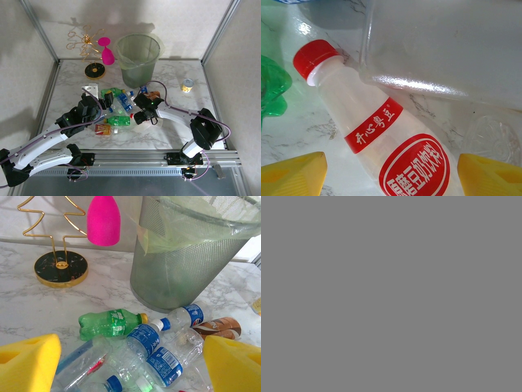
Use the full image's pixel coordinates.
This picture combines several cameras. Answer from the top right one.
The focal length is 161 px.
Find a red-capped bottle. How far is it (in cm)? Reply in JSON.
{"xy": [383, 135], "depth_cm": 9.4}
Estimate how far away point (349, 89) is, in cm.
10.3
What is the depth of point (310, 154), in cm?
8.5
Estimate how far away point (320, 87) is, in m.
0.107
